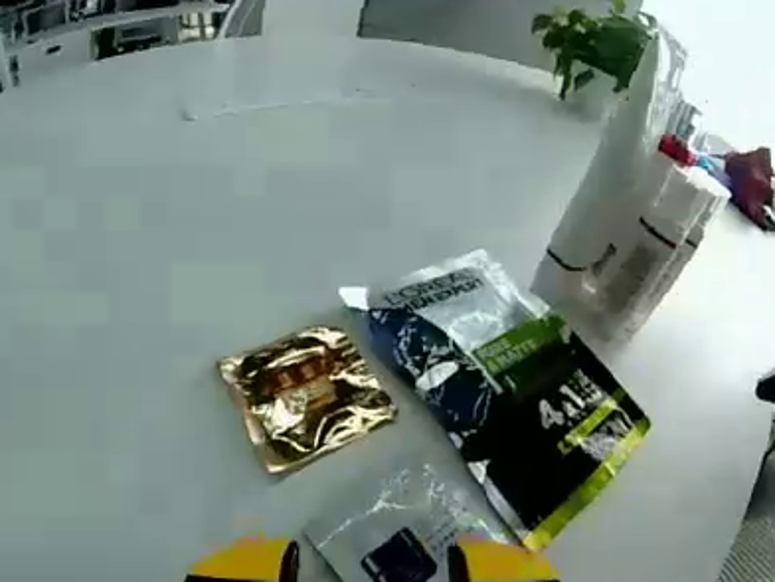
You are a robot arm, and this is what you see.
1. If you listed the objects in the order a Hebrew reader scans a line, which comes first, the small gold packet at pixel [309, 394] or the plant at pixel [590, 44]?
the plant
2. Viewed in portrait after an anticlockwise quarter-turn, does the plant lie toward the bottom or top?
top
3. Suppose a depth-based mist overlay is applied to the picture. Which of the plant or the small gold packet at pixel [309, 394] would be hidden less by the mist?
the small gold packet
